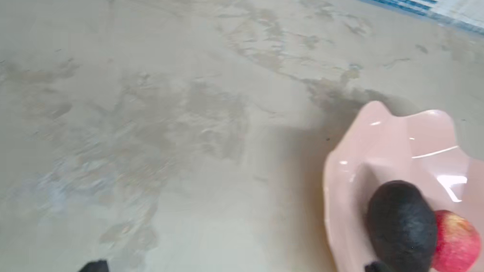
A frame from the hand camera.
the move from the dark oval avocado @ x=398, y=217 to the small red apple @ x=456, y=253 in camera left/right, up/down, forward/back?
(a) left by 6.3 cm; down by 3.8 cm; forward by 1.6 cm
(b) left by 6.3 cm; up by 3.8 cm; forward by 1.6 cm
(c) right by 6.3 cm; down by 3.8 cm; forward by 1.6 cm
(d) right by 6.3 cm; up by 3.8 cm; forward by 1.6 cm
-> c
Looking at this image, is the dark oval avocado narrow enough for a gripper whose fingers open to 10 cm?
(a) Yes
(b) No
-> a
